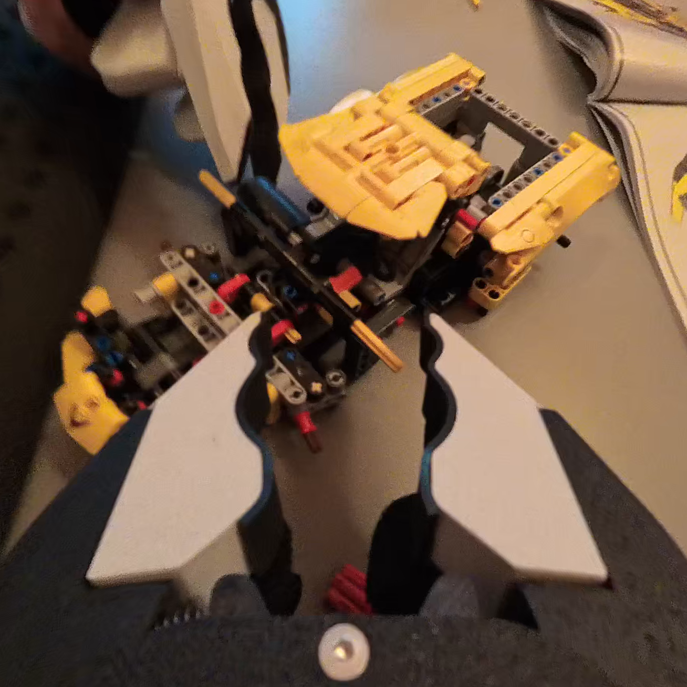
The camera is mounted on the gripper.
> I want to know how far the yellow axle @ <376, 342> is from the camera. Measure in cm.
The yellow axle @ <376, 342> sits about 15.3 cm away.
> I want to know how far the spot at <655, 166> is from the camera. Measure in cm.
The spot at <655, 166> sits about 25.7 cm away.
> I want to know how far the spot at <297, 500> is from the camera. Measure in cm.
The spot at <297, 500> sits about 16.1 cm away.
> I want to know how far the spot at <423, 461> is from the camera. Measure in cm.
The spot at <423, 461> sits about 7.9 cm away.
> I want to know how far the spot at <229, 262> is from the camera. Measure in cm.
The spot at <229, 262> sits about 21.0 cm away.
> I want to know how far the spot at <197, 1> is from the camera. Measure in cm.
The spot at <197, 1> sits about 15.2 cm away.
